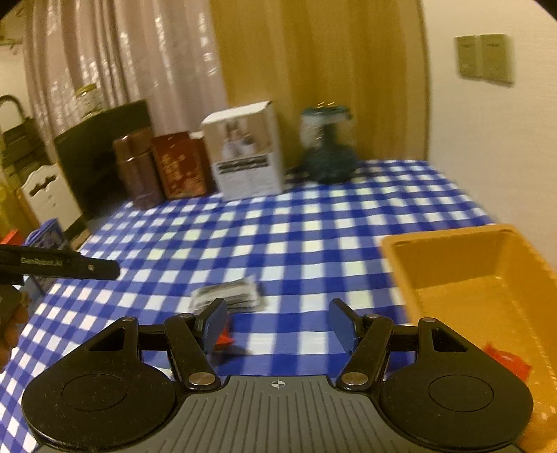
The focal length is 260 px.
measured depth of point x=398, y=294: 0.280 m
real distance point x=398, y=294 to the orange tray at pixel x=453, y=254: 0.083 m
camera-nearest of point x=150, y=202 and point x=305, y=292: point x=305, y=292
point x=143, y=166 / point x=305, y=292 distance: 0.482 m
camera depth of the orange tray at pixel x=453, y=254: 0.259 m
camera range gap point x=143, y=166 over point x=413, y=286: 0.267 m
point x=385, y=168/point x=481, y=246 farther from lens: point x=385, y=168
